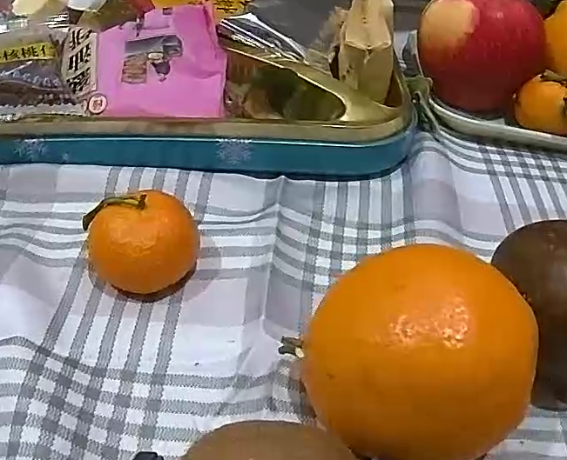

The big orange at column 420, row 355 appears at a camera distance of 17 cm.
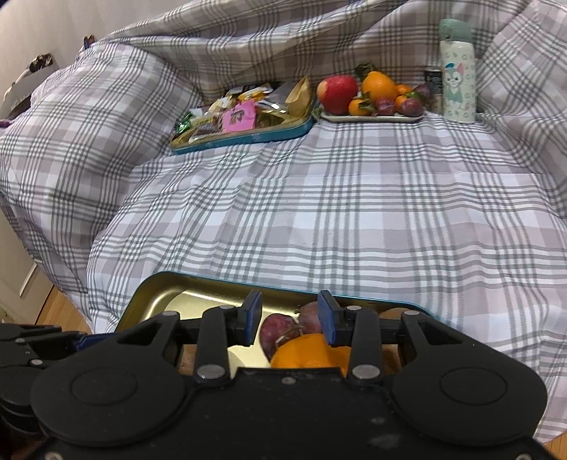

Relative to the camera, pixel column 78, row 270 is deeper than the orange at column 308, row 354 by 20 cm.
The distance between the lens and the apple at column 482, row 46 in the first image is 34 cm.
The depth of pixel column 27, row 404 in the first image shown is 20 cm.
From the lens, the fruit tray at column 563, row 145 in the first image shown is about 35 cm away.
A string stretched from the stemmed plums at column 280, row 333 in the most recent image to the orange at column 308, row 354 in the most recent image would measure 5 cm.
